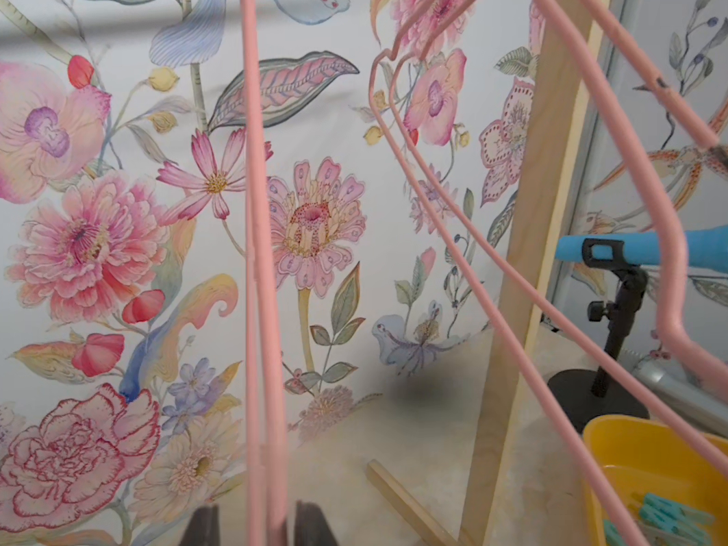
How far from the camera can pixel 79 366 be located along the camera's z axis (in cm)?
34.5

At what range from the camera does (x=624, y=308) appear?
0.611 m

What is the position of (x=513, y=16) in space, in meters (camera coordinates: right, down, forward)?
(0.164, -0.278, 0.588)

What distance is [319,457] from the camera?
0.584 meters

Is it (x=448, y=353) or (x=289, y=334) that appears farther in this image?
(x=448, y=353)

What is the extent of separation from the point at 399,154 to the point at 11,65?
373 millimetres

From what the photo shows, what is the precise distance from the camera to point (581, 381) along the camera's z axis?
2.317 feet

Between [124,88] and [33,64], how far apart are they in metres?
0.060

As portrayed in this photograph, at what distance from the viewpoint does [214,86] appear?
35.1 cm

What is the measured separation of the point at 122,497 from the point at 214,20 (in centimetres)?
42.1

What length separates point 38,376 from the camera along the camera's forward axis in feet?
1.060

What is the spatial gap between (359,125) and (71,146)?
0.908ft

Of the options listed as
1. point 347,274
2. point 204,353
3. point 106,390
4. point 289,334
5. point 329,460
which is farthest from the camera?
point 329,460

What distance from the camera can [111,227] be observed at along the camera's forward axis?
0.328 m

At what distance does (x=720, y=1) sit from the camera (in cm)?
63.8

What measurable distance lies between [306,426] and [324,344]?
111mm

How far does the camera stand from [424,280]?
2.154ft

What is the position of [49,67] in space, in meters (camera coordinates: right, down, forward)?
(-0.205, -0.127, 0.264)

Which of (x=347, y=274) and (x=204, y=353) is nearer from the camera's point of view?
(x=204, y=353)

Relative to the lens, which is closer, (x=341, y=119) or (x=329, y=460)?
(x=341, y=119)

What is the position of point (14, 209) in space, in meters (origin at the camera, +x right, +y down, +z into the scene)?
(-0.241, -0.042, 0.274)

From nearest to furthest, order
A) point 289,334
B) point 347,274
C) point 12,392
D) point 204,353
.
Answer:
point 12,392
point 204,353
point 289,334
point 347,274

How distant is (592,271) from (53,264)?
79.2 cm
